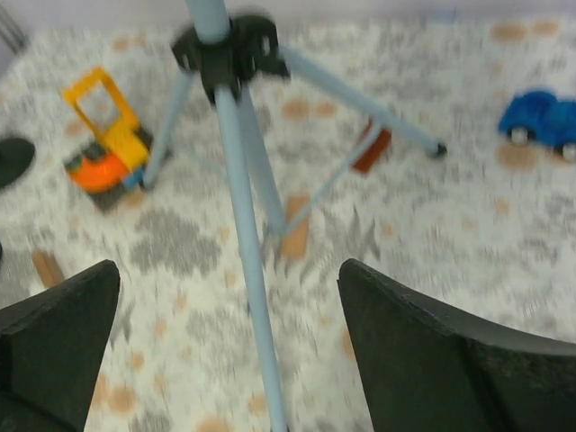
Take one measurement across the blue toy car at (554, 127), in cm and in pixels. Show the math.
True span ≈ 5.0 cm
Edges: (550, 147), (561, 99)
Span in pixels = sqrt((561 - 550)^2 + (147 - 99)^2) = 49 px
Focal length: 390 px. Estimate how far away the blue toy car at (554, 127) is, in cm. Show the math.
Distance from the camera = focal length * true span / span in pixels = 390 * 5.0 / 49 = 39.8 cm
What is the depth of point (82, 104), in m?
0.657
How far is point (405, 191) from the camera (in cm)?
43.5
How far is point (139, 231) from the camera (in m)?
0.499
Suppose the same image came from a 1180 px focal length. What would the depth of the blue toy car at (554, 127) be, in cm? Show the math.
Distance from the camera = focal length * true span / span in pixels = 1180 * 5.0 / 49 = 120.4 cm
